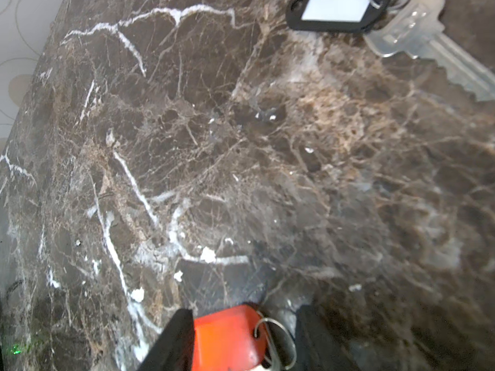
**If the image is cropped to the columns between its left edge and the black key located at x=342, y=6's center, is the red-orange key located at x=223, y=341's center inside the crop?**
yes

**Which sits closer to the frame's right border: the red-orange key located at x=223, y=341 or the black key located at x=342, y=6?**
the black key

